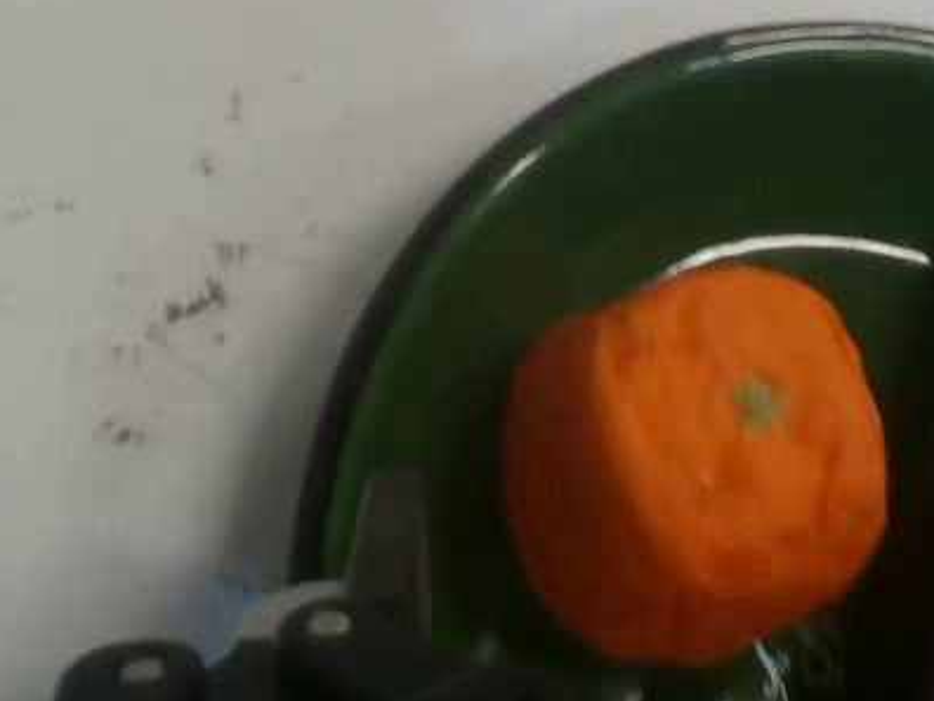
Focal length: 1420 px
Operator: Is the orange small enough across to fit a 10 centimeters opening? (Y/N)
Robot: Y
